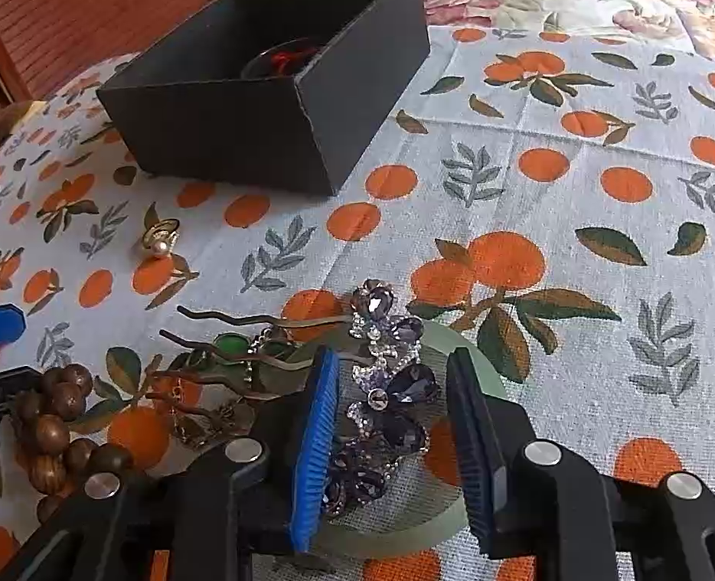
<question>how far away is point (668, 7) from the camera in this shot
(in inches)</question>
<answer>~29.7 in</answer>
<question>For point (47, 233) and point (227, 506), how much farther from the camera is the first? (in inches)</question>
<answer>~6.4 in</answer>
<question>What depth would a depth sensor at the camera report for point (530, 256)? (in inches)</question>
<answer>~6.0 in</answer>
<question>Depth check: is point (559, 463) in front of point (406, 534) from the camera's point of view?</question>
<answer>Yes</answer>
